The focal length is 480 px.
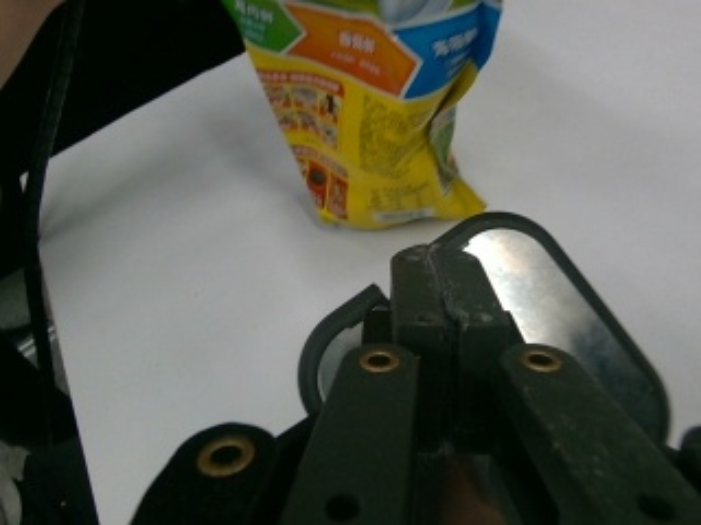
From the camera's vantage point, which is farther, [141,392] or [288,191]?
[288,191]

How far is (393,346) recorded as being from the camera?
0.252 ft

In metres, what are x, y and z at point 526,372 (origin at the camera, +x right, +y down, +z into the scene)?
(0.026, 0.016, 0.068)

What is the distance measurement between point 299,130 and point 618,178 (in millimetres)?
181

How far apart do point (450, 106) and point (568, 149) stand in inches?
4.53

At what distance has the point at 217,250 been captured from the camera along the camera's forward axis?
31.7cm

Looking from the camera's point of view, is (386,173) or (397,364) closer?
(397,364)

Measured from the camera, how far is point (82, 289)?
1.100 feet

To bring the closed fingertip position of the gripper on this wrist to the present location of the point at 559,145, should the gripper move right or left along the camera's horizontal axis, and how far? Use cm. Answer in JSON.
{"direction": "right", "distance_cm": 11.0}

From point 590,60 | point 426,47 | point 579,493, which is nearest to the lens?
point 579,493

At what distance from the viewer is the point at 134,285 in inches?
12.66

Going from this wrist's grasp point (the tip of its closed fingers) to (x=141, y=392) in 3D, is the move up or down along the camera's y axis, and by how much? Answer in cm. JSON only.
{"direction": "down", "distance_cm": 6.6}

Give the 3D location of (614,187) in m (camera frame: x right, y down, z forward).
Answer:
(0.148, -0.042, 0.254)

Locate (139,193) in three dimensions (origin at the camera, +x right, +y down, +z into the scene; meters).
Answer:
(-0.159, -0.052, 0.377)

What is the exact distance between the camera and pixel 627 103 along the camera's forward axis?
28.5cm

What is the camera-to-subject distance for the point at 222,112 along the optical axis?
0.408m

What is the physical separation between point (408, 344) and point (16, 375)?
0.447m

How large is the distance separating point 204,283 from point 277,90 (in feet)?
0.423

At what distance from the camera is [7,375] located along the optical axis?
0.411 metres

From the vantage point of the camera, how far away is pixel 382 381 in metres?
0.068

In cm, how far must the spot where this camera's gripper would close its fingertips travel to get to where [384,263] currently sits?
16.3

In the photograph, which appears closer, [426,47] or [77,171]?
[426,47]

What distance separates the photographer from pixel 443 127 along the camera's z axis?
23.4 centimetres

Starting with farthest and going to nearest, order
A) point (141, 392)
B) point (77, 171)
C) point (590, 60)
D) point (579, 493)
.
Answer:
point (77, 171), point (590, 60), point (141, 392), point (579, 493)

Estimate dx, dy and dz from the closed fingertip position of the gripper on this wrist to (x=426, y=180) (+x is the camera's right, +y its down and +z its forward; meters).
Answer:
(0.019, -0.047, 0.125)
